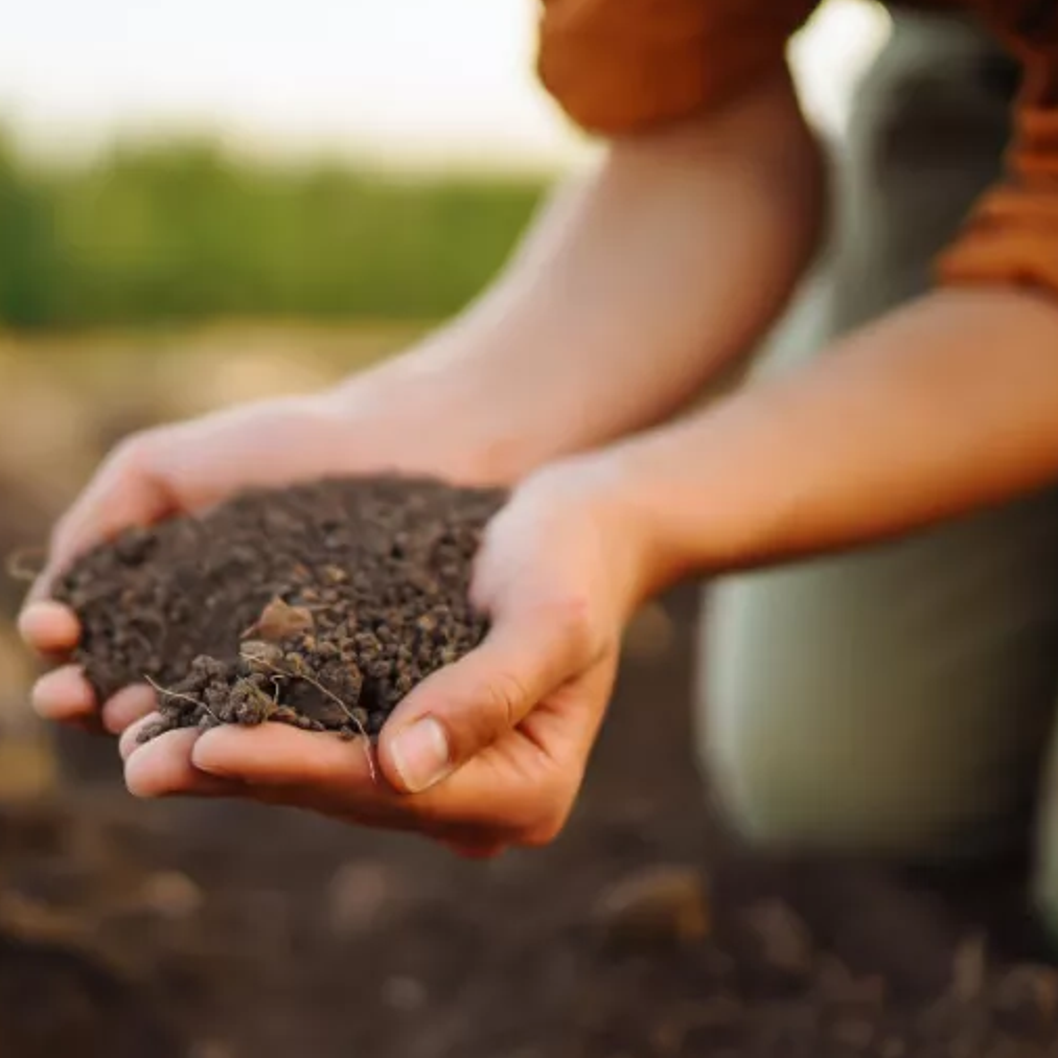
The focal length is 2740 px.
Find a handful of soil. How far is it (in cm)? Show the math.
Position in the image: (287, 603)
Opposite edges: (84, 640), (467, 571)
Apparent span = √((467 - 84)² + (640 - 571)²) = 389 px
Actual span ≈ 13.0 cm
Depth = focal length · actual span / apparent span = 2740 · 13.0 / 389 = 91.6 cm
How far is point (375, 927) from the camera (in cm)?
126.7
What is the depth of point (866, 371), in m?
0.987
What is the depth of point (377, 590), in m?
0.899
